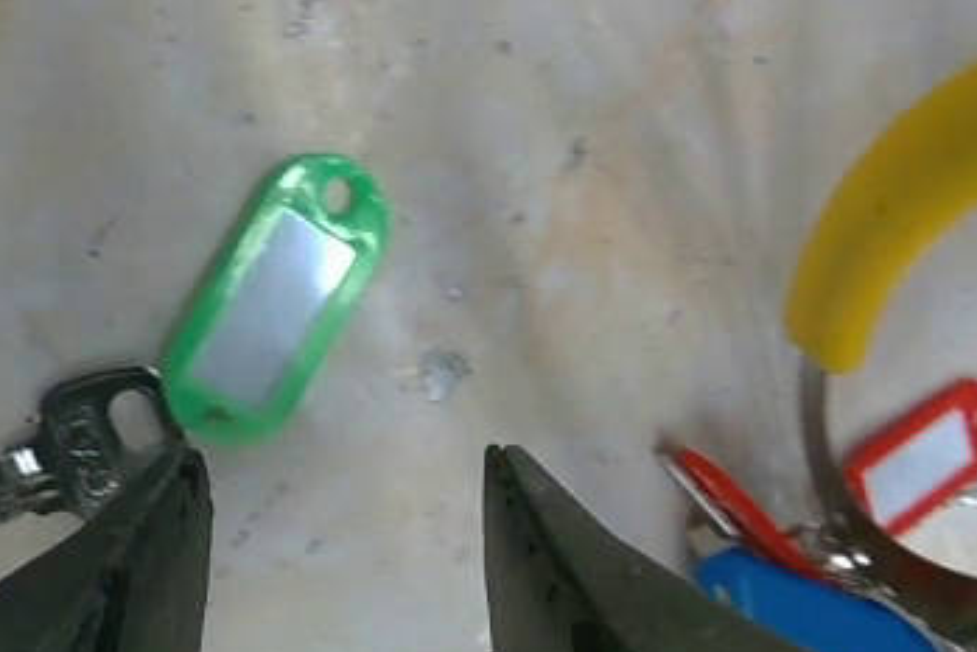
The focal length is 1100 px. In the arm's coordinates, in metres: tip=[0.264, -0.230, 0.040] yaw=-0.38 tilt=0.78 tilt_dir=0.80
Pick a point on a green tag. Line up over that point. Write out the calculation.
Green tag: pixel (275, 303)
Going straight down, the gripper lands at: (287, 425)
Offset right in the image ≈ -0.001 m
Offset up in the image ≈ 0.020 m
Image right, in the arm's axes = (cos(yaw), sin(yaw)) = (cos(-0.38), sin(-0.38)) = (0.929, -0.371)
Image up, in the arm's axes = (-sin(yaw), cos(yaw)) = (0.371, 0.929)
Move = offset right × image right + offset up × image up = -0.001 × (0.929, -0.371) + 0.020 × (0.371, 0.929) = (0.006, 0.019) m
Goal = tip + move = (0.264, -0.230) + (0.006, 0.019) = (0.270, -0.211) m
Distance to move = √(0.006² + 0.019²) = 0.01992 m
Lined up to begin with (within 0.02 m)? 0.01992 < 0.02, so yes
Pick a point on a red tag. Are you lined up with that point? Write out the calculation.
Red tag: pixel (908, 471)
Going straight down, the gripper lands at: (287, 425)
Offset right in the image ≈ 0.139 m
Offset up in the image ≈ -0.024 m
Image right, in the arm's axes = (cos(yaw), sin(yaw)) = (cos(-0.38), sin(-0.38)) = (0.929, -0.371)
Image up, in the arm's axes = (-sin(yaw), cos(yaw)) = (0.371, 0.929)
Move = offset right × image right + offset up × image up = 0.139 × (0.929, -0.371) + (-0.024) × (0.371, 0.929) = (0.120, -0.074) m
Goal = tip + move = (0.264, -0.230) + (0.120, -0.074) = (0.384, -0.304) m
Distance to move = √(0.120² + (-0.074)²) = 0.141 m
Lined up (within 0.02 m)? 0.141 ≥ 0.02, so no
